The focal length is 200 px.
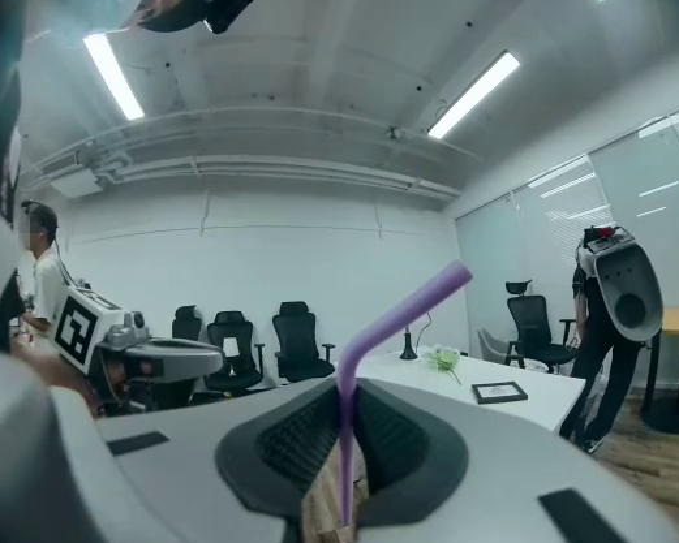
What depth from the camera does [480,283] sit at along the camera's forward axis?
2.675 meters

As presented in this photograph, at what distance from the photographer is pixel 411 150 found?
9.005 feet

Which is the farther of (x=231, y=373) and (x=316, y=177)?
(x=316, y=177)

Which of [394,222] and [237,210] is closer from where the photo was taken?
[237,210]

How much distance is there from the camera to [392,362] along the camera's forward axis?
3.062 feet

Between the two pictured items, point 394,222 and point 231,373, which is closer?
point 231,373

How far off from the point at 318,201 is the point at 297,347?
205.7cm

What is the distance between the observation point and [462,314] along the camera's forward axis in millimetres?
3025

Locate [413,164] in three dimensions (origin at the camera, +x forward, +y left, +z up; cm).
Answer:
(332.1, -135.8, 202.2)

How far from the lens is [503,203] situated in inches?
87.74

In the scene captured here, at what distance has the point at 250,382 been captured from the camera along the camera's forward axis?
158.3 cm

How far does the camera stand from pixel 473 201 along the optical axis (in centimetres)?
274.2

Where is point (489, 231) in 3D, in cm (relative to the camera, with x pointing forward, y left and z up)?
(250.3, -225.1, 64.9)

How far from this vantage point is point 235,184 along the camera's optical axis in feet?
8.548

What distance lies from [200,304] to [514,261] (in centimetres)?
413.5

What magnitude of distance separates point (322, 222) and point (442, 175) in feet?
8.495

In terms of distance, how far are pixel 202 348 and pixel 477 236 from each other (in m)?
3.525
